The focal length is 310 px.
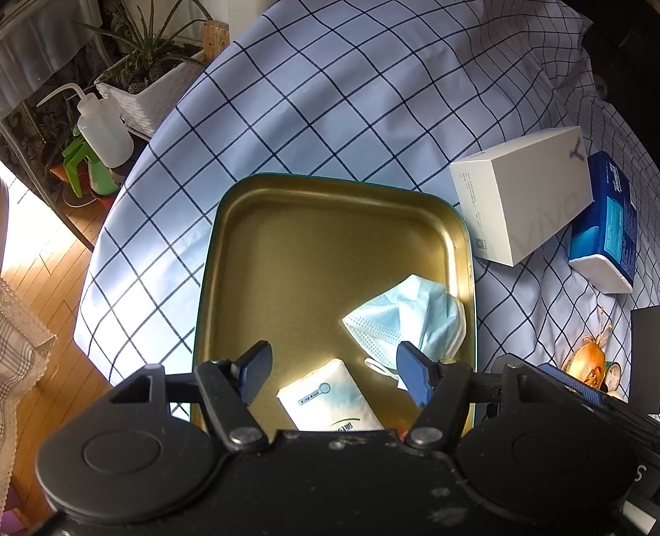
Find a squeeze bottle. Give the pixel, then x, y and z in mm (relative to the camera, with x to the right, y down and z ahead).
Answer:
(103, 132), at (-338, -201, 313)

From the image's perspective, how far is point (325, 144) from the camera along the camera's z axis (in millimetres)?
252

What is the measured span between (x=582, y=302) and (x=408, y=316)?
0.27 meters

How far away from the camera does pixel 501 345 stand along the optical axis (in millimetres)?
267

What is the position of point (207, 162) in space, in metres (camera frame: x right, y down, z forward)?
(-0.114, -0.096, 0.240)

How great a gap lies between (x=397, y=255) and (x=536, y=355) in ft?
0.62

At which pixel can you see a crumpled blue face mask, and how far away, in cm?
[413,318], 20.9 cm

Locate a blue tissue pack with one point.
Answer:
(606, 231)

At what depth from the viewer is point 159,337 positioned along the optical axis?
0.705 feet

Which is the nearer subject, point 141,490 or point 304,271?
point 141,490

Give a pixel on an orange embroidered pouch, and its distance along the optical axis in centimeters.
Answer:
(590,363), 23.9 centimeters

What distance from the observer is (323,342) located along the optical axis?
23.4cm

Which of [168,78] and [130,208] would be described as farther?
[168,78]

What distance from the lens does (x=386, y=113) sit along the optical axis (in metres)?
0.24

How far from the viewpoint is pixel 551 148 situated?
0.721ft

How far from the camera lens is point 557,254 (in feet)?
0.96

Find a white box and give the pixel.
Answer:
(524, 198)

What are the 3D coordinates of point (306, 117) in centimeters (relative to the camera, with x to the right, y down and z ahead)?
(-2.7, -13.3, 24.1)

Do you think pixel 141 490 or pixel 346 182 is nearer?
pixel 141 490

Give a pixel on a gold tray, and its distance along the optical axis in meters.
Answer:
[330, 215], 0.257 meters

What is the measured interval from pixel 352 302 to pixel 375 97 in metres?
0.18

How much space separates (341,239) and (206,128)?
155mm

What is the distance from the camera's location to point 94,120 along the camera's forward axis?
28.4 centimetres
